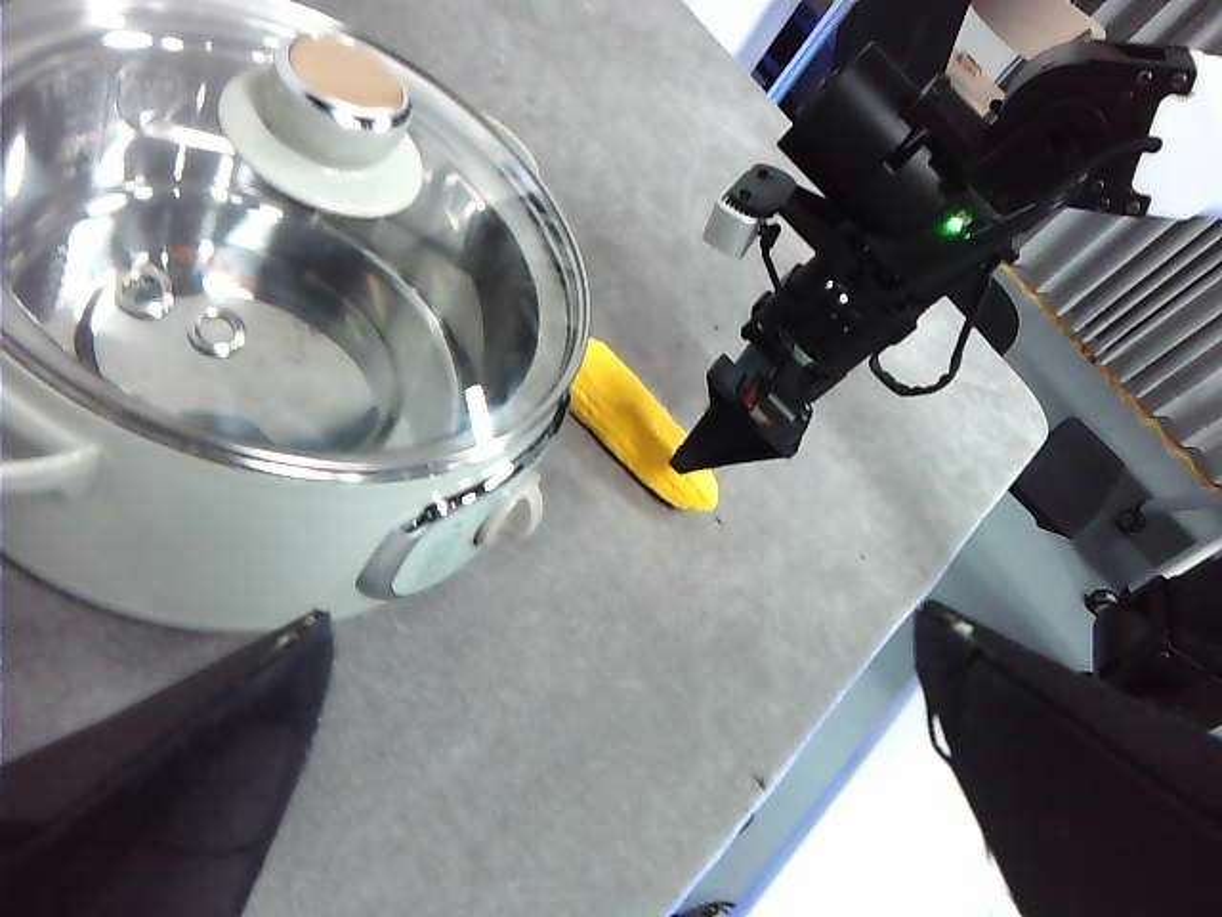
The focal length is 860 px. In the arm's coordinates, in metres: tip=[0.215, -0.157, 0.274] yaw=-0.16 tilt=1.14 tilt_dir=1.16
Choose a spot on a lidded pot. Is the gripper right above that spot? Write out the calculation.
Lidded pot: pixel (231, 497)
Where the gripper would land: below the picture
Gap right in the picture ≈ -0.064 m
Gap up in the picture ≈ 0.103 m
Picture right, in the arm's axes = (cos(yaw), sin(yaw)) = (cos(-0.16), sin(-0.16)) = (0.987, -0.159)
Picture up, in the arm's axes = (-sin(yaw), cos(yaw)) = (0.159, 0.987)
Move = gap right × picture right + gap up × picture up = -0.064 × (0.987, -0.159) + 0.103 × (0.159, 0.987) = (-0.047, 0.112) m
Goal = tip + move = (0.215, -0.157) + (-0.047, 0.112) = (0.168, -0.045) m
Length of the move = √((-0.047)² + 0.112²) = 0.121 m
Lined up (within 0.02 m)? 0.121 ≥ 0.02, so no
